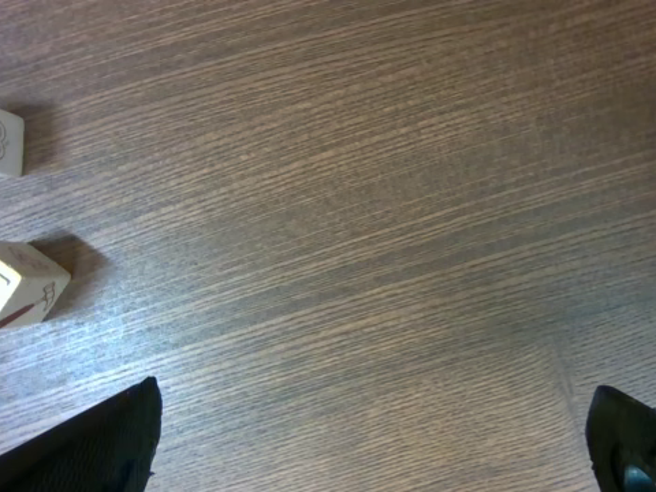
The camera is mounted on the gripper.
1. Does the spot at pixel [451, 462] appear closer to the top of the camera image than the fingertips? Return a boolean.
False.
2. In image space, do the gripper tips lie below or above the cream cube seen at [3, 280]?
In the frame, the gripper tips are below the cream cube seen at [3, 280].
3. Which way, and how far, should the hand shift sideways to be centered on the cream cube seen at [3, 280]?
About 6.2 inches left.
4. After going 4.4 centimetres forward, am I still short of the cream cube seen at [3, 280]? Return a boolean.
True
